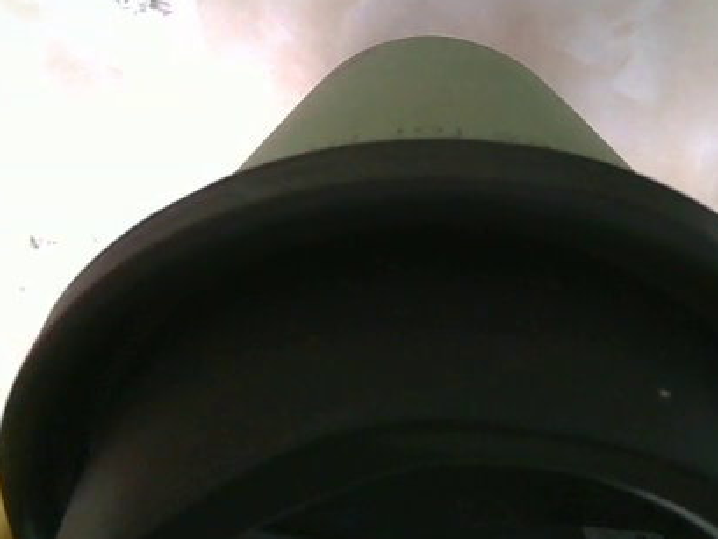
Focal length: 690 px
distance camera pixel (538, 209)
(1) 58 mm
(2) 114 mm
1
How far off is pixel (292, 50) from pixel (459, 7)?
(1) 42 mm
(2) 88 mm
1
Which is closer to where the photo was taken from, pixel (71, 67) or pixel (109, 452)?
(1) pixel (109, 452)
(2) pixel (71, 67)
1
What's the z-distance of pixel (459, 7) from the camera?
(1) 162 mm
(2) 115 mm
1
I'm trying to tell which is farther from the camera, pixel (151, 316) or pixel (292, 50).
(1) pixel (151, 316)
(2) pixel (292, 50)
2
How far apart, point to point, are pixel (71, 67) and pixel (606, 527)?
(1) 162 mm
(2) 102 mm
1
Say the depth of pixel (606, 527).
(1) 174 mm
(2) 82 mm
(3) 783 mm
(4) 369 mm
2
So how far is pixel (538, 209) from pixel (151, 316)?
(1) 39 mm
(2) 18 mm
1
